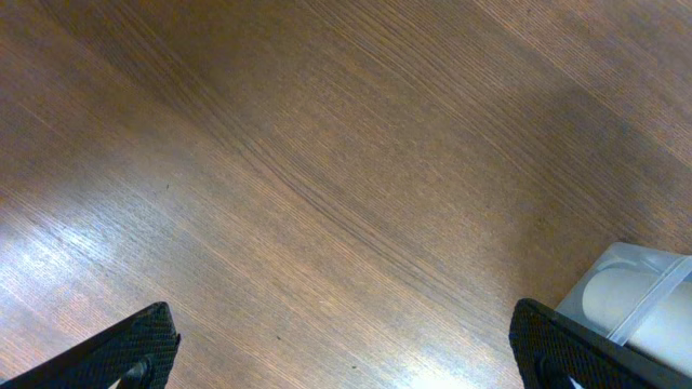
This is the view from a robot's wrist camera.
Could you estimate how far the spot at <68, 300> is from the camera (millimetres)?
That's 398 millimetres.

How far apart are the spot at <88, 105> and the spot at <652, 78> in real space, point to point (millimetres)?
Somewhere around 592 millimetres.

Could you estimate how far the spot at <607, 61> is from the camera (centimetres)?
Estimated at 35.3 centimetres.

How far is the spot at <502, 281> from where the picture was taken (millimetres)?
376 millimetres.

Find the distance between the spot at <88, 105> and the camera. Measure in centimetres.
It's 37.7 centimetres away.

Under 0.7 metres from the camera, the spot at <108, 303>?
yes

